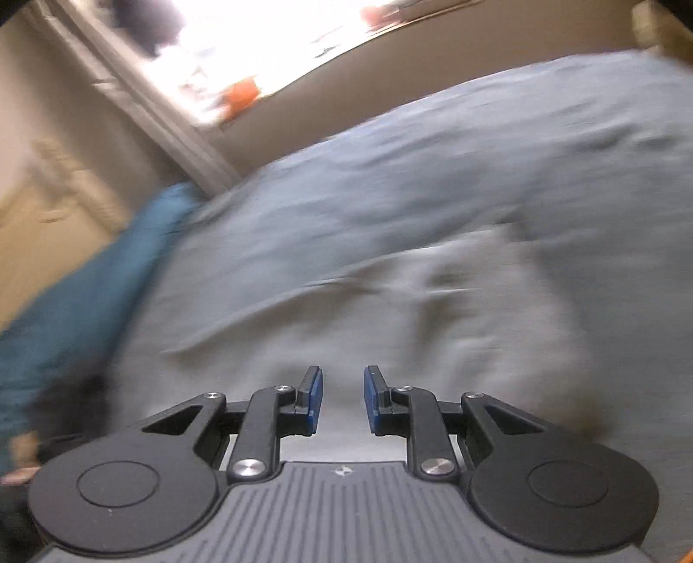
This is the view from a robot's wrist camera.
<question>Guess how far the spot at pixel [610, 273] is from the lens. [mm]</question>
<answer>About 200 millimeters from the camera.</answer>
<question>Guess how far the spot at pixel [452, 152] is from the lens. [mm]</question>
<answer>About 410 millimeters from the camera.</answer>
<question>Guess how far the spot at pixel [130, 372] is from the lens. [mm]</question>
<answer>About 573 millimeters from the camera.</answer>
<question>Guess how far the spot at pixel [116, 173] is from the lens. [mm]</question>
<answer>About 1191 millimeters from the camera.</answer>
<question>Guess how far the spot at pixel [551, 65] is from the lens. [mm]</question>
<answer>About 423 millimeters from the camera.</answer>
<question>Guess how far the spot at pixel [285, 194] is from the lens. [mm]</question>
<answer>About 630 millimeters from the camera.</answer>
